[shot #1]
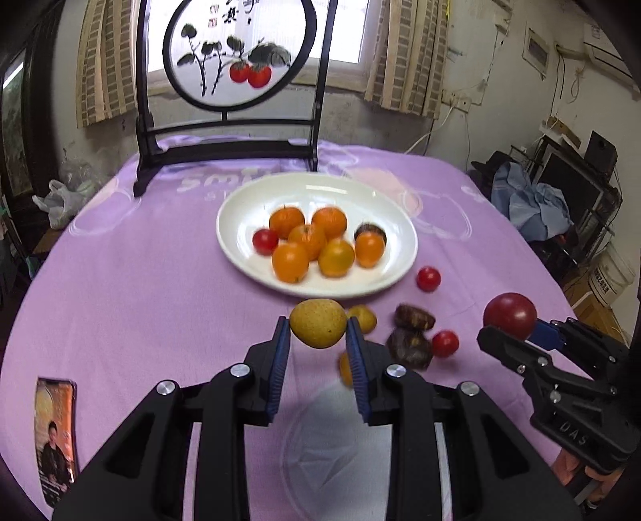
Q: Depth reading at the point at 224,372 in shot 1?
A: approximately 7.6 centimetres
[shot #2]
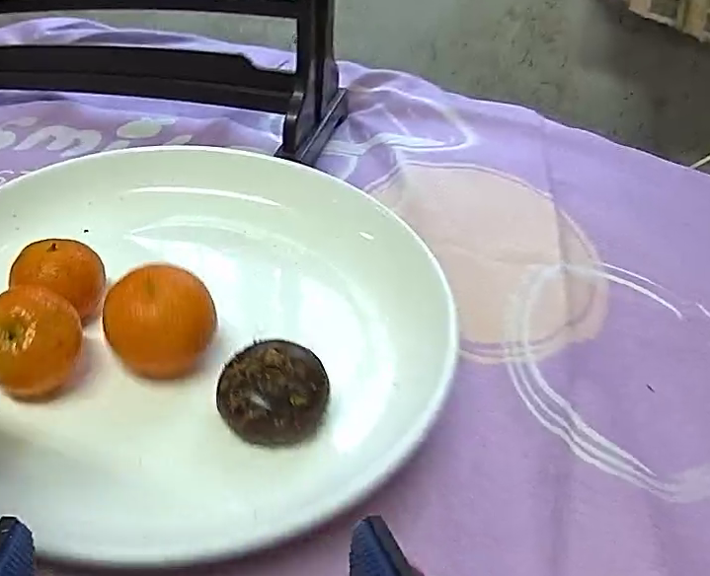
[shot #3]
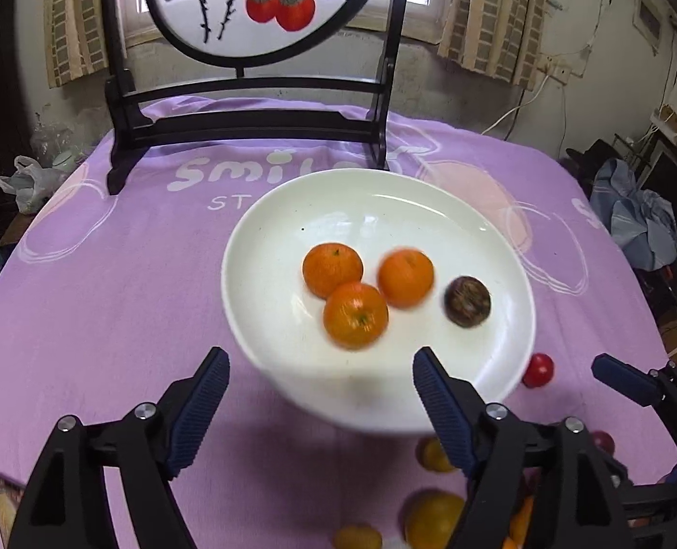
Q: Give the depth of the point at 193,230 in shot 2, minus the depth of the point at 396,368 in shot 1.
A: 23.9 centimetres
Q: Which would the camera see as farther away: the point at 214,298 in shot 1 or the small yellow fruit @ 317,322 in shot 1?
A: the point at 214,298 in shot 1
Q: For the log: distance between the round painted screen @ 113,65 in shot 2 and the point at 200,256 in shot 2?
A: approximately 21.3 centimetres
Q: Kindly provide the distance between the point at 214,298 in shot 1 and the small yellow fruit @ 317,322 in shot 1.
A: approximately 16.5 centimetres
